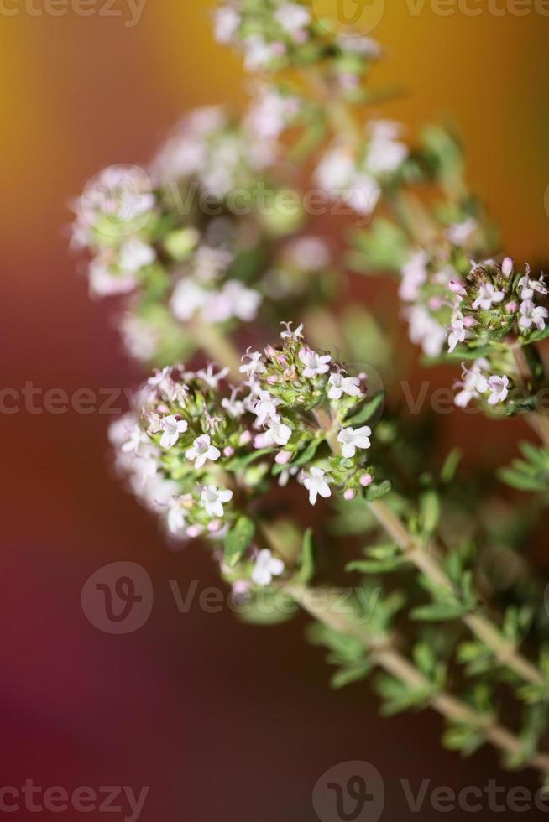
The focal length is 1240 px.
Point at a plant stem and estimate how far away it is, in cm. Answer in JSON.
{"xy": [447, 585], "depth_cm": 18.6}
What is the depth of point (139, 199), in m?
0.199
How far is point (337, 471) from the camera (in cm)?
16.9
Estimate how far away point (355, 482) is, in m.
0.170
